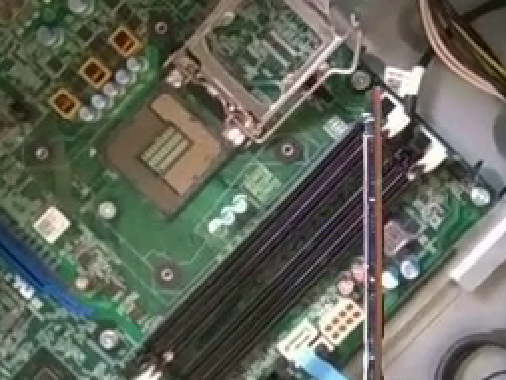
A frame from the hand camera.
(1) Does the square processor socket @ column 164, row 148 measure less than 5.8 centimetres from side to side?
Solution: yes
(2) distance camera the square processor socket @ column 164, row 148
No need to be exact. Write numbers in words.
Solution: thirty-four centimetres
